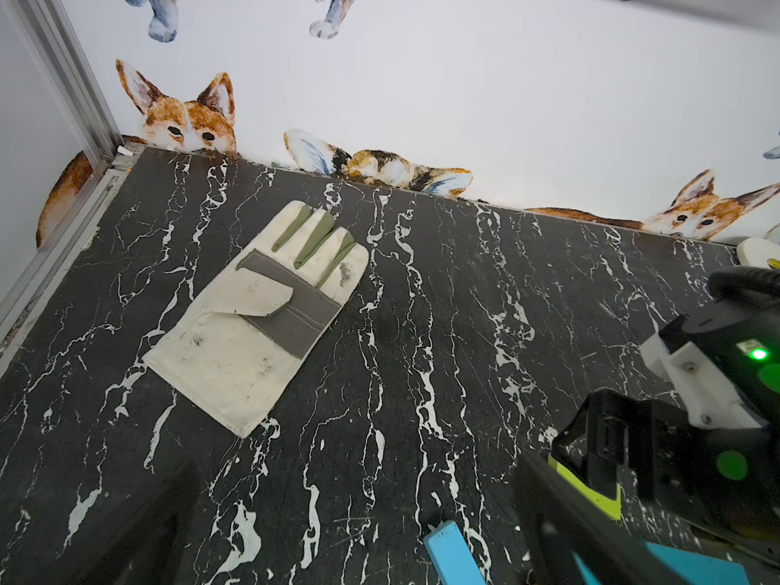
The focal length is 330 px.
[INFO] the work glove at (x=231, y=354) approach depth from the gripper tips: 0.20 meters
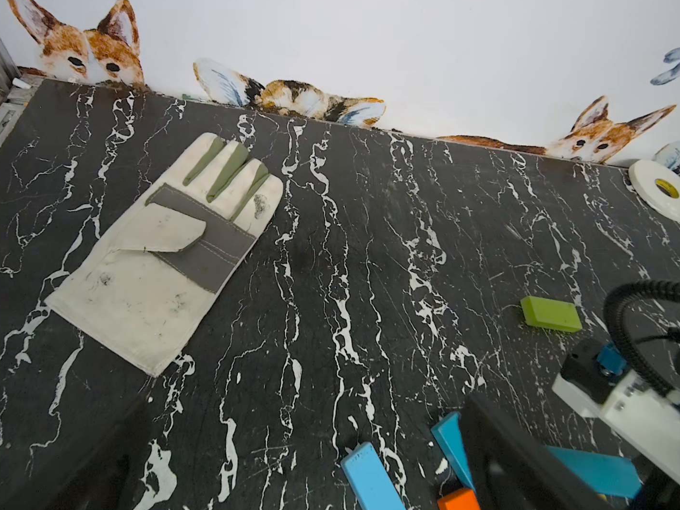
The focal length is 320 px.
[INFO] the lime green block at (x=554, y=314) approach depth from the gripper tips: 0.23 meters
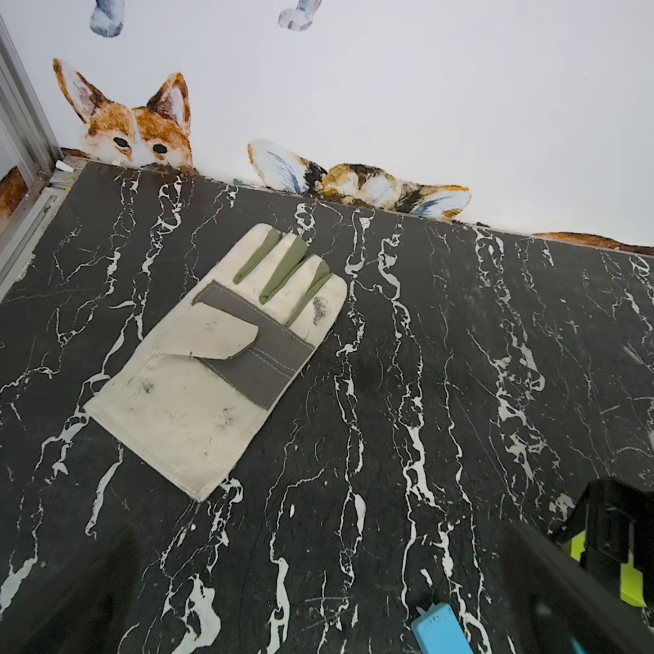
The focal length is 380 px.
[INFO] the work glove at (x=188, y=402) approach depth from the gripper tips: 0.20 meters
